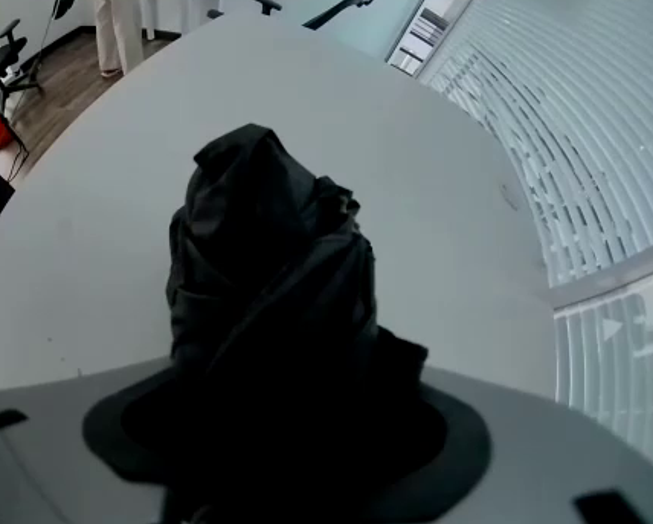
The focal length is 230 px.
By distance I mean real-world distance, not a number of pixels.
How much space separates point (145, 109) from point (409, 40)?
172.1 cm

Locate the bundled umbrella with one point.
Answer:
(266, 283)

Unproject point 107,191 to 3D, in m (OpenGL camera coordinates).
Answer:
(-0.127, 0.040, -0.096)

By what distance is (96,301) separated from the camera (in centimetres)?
7.7

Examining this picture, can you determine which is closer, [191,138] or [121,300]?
[121,300]

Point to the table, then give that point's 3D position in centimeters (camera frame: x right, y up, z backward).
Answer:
(99, 176), at (-13.8, 5.1, -9.6)

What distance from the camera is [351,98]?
0.225 m

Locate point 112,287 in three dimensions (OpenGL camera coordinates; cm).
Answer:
(-10.1, -1.4, -8.2)

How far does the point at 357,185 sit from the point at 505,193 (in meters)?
0.294

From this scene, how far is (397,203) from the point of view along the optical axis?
0.183 meters

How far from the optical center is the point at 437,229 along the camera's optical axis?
0.633 feet

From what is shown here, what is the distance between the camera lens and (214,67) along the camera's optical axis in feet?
0.542

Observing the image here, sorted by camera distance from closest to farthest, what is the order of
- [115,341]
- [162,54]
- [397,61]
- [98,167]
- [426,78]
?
[115,341]
[98,167]
[162,54]
[426,78]
[397,61]

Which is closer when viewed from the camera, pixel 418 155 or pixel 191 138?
pixel 191 138

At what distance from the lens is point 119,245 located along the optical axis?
9.0cm

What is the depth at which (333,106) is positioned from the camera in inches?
8.06

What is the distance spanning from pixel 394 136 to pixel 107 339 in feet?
0.934

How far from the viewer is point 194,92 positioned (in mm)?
146

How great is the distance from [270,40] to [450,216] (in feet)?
1.026
